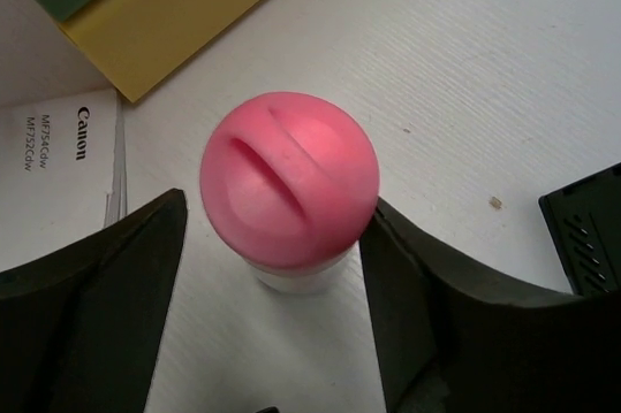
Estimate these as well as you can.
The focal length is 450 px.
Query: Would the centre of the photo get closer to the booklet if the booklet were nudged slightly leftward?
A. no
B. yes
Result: A
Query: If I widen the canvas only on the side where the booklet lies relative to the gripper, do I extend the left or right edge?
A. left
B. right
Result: A
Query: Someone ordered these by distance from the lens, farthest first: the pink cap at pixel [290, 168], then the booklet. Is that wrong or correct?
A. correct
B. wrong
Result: B
